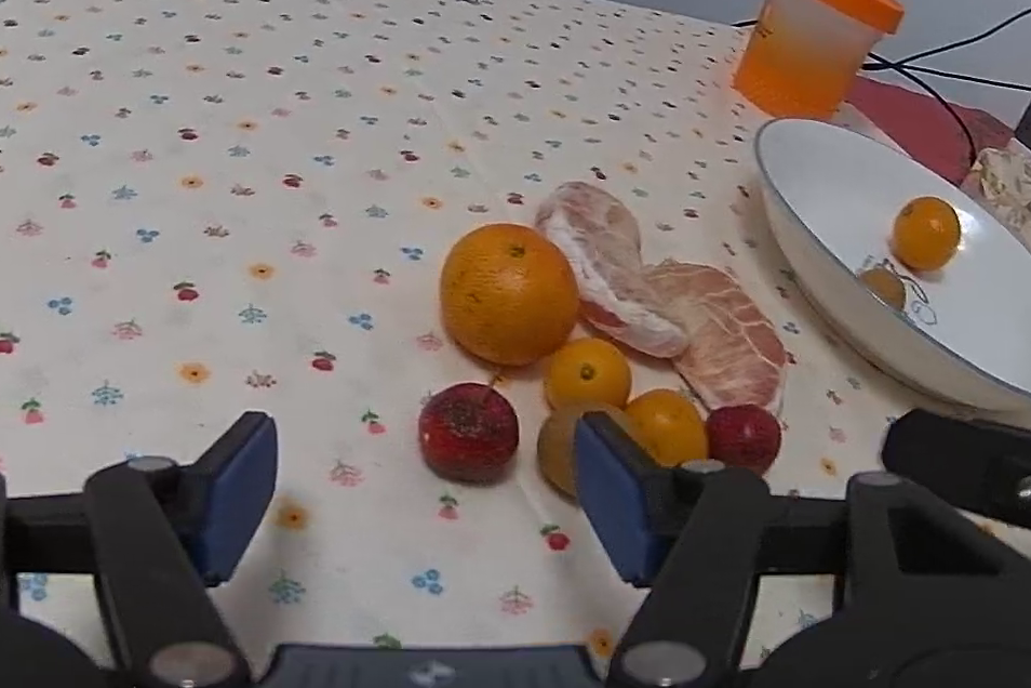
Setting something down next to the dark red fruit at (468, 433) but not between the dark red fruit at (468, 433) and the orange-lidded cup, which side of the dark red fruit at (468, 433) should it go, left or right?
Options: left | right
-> left
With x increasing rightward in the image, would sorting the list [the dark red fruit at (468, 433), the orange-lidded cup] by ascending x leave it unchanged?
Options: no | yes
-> yes
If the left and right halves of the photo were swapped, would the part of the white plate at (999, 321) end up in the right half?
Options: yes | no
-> no
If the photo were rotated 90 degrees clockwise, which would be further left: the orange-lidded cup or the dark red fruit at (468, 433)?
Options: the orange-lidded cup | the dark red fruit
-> the dark red fruit
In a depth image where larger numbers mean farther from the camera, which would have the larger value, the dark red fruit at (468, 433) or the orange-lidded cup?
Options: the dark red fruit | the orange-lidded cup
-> the orange-lidded cup
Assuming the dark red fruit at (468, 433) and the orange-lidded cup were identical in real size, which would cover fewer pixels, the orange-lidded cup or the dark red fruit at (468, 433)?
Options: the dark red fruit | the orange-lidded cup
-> the orange-lidded cup
